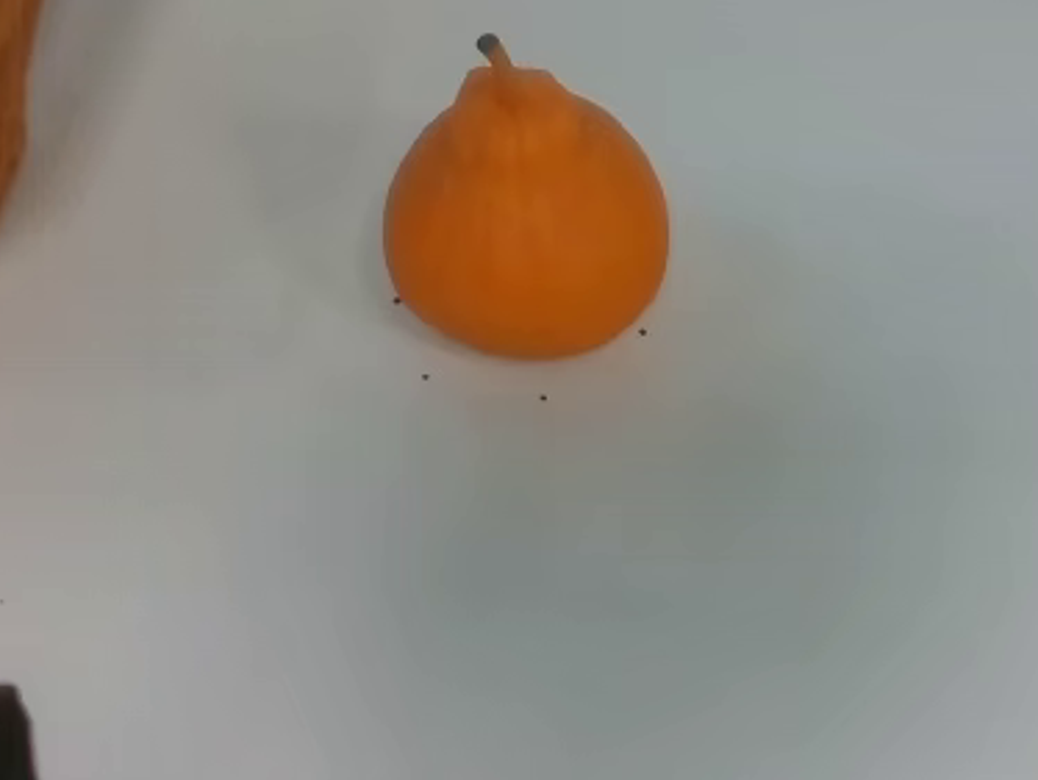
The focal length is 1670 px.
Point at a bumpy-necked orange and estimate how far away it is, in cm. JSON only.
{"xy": [531, 226], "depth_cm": 46.3}
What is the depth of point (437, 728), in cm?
42.0
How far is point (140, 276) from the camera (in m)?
0.53
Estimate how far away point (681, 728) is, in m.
0.42
